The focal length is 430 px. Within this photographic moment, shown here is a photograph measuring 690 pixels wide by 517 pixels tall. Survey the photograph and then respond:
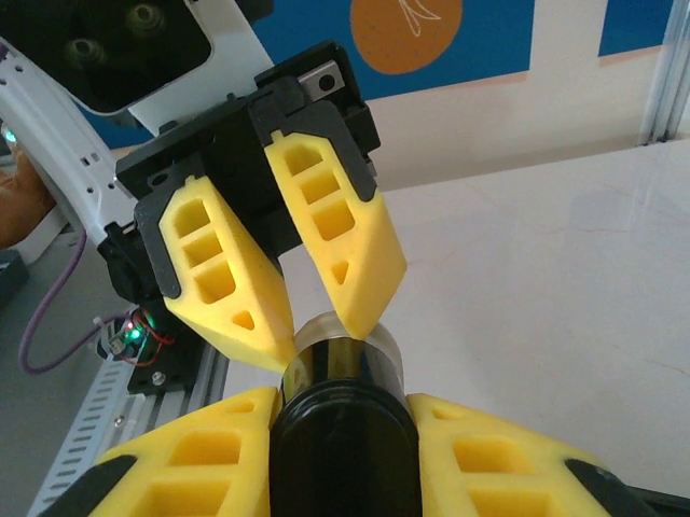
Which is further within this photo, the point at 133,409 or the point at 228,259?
the point at 133,409

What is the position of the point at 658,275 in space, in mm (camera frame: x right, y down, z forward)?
(337, 18, 448)

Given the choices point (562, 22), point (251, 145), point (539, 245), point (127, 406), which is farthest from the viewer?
point (562, 22)

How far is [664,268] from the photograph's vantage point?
1.487 ft

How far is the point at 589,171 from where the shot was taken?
2.107 ft

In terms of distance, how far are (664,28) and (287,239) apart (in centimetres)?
77.8

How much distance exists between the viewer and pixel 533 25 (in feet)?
2.07

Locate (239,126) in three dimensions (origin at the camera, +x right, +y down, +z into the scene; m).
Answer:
(-0.035, -0.045, 0.145)

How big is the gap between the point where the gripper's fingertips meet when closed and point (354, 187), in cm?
6.0

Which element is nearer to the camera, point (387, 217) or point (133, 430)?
point (387, 217)

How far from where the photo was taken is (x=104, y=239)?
0.40 metres

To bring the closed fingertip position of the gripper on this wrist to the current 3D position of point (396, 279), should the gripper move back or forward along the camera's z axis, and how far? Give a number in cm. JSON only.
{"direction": "forward", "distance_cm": 3.2}

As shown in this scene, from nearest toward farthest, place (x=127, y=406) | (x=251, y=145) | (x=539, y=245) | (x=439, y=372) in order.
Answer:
1. (x=251, y=145)
2. (x=439, y=372)
3. (x=127, y=406)
4. (x=539, y=245)

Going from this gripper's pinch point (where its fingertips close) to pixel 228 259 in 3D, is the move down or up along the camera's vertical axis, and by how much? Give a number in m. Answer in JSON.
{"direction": "up", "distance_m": 0.033}

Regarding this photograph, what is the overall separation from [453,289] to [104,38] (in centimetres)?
42.6

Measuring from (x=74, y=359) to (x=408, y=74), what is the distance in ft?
1.98

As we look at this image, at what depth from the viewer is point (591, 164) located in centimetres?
65.9

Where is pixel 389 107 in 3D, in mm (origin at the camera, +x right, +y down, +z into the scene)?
(76, -246, 687)

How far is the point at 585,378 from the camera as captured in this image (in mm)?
365

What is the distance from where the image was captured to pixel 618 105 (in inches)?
28.06

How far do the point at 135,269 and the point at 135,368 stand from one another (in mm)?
119

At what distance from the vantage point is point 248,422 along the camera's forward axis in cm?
7.3

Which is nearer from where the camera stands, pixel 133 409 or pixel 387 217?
pixel 387 217

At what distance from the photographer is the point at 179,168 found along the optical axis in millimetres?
143

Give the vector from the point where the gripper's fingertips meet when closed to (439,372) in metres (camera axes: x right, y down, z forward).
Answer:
(0.089, 0.072, 0.301)

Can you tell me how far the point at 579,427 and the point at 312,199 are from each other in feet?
1.05

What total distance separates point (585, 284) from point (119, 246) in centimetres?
47.7
